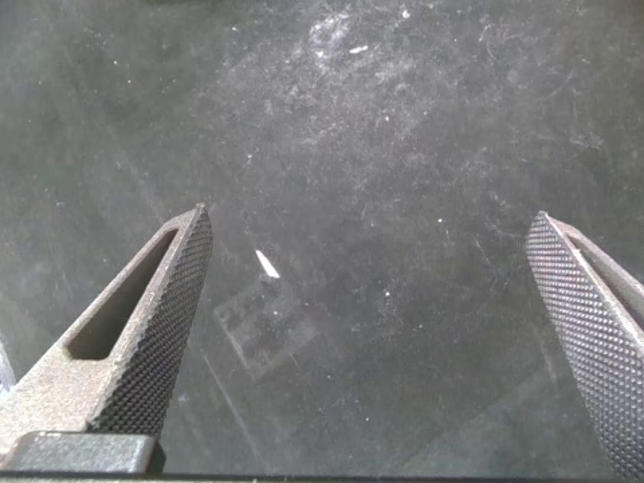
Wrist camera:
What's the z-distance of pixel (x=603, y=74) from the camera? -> Roughly 9 inches from the viewpoint.
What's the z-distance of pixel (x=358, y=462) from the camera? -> Roughly 9 inches from the viewpoint.
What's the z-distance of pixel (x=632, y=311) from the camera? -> Roughly 4 inches from the viewpoint.
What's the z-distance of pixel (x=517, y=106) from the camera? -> Roughly 9 inches from the viewpoint.
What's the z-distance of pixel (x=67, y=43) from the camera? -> Roughly 14 inches from the viewpoint.
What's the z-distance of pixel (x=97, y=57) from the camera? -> Roughly 14 inches from the viewpoint.
